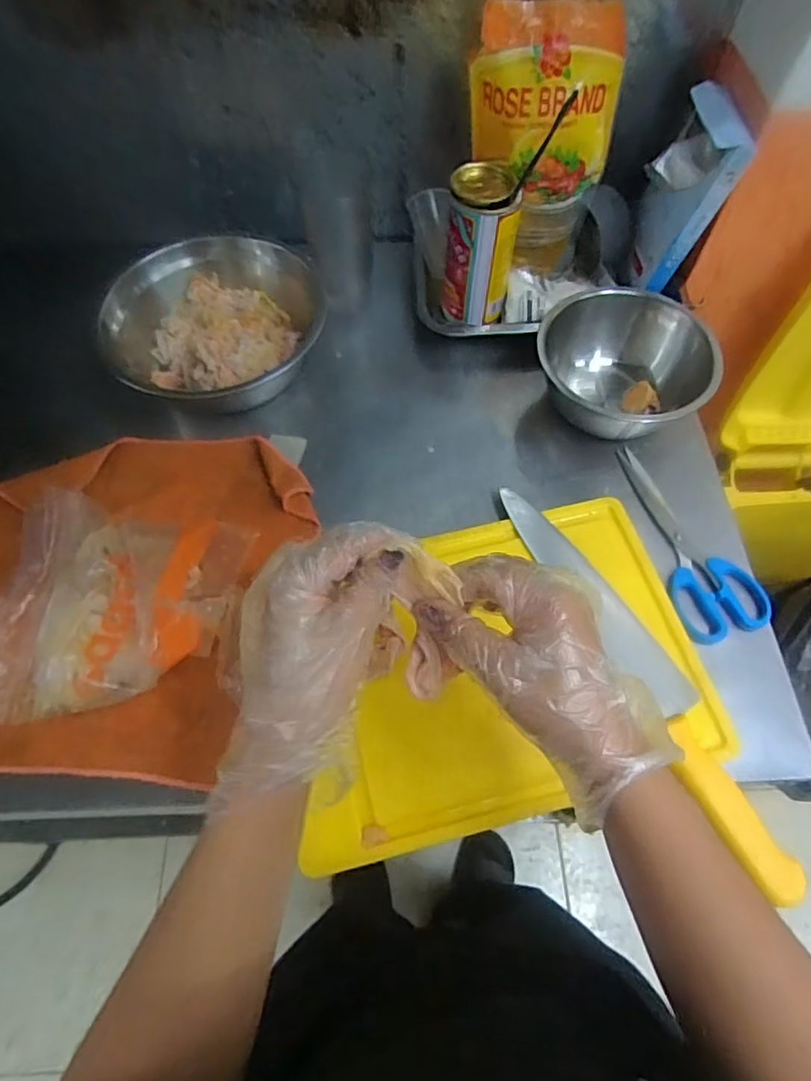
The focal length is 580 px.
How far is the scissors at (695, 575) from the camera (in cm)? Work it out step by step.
Edges: (625, 445), (723, 640)
Real span across the line of sight ≈ 20.6 cm
Span in the image = √((723 - 625)² + (640 - 445)²) = 218 px
Distance from the camera = focal length · real span / span in the image = 580 · 20.6 / 218 = 54.8 cm
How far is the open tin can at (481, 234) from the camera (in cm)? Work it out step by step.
Edges: (487, 161), (476, 327)
Real span across the line of sight ≈ 17.5 cm
Span in the image = √((487 - 476)² + (327 - 161)²) = 166 px
Distance from the camera = focal length · real span / span in the image = 580 · 17.5 / 166 = 61.1 cm
